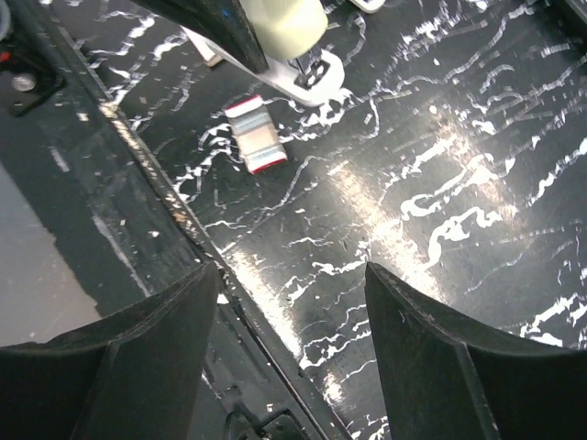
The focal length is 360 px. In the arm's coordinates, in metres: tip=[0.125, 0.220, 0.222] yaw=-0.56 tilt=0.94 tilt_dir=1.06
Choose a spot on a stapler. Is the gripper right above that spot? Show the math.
Stapler: pixel (268, 37)
Spot straight below the gripper: (306, 259)
Gap right in the picture: about -0.010 m
Gap up in the picture: about 0.101 m
Picture right, in the arm's axes = (cos(yaw), sin(yaw)) = (cos(-0.56), sin(-0.56)) = (0.847, -0.531)
Picture up, in the arm's axes = (-sin(yaw), cos(yaw)) = (0.531, 0.847)
Move = gap right * picture right + gap up * picture up = -0.010 * (0.847, -0.531) + 0.101 * (0.531, 0.847) = (0.045, 0.091) m
Target = tip + move = (0.125, 0.220) + (0.045, 0.091) = (0.170, 0.311) m
Length of the move = sqrt(0.045^2 + 0.091^2) = 0.102 m
Lined up (within 0.02 m)? 0.102 >= 0.02, so no
